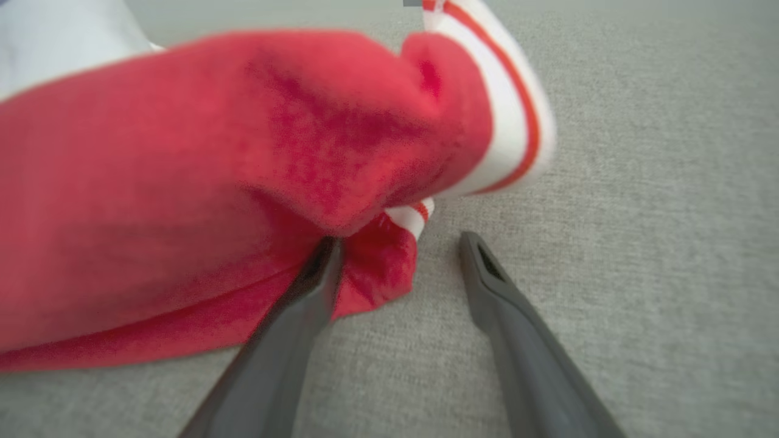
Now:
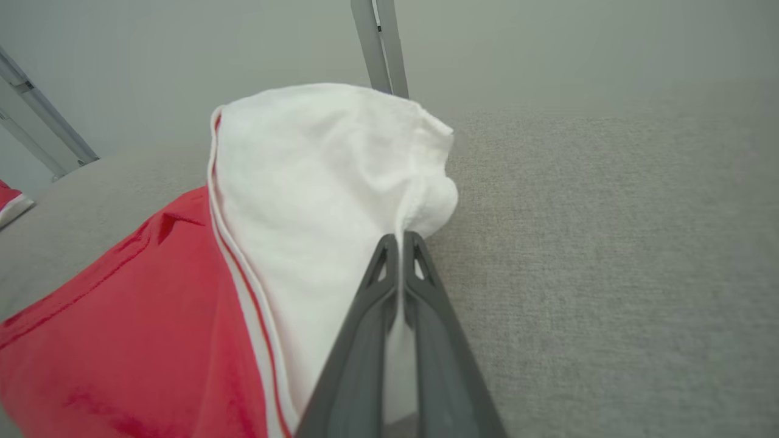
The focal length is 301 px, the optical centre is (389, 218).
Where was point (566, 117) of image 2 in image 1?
[681, 25]
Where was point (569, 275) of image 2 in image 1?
[727, 224]
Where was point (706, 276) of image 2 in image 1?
out of view
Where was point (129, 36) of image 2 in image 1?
out of view
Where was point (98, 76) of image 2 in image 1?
out of view
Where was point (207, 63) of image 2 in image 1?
out of view
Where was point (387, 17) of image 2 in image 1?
out of view
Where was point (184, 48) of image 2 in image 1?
out of view
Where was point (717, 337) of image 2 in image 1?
out of view
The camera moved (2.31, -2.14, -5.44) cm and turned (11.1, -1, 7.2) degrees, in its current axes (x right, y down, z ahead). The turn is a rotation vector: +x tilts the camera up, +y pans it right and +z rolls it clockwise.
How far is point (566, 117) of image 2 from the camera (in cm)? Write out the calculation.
Same point in image 1: (681, 25)
Lens distortion: too large to triangulate
Estimated depth ≈ 25.4 cm
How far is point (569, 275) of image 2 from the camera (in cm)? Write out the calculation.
Same point in image 1: (727, 224)
Lens distortion: too large to triangulate
Estimated depth ≈ 14.3 cm
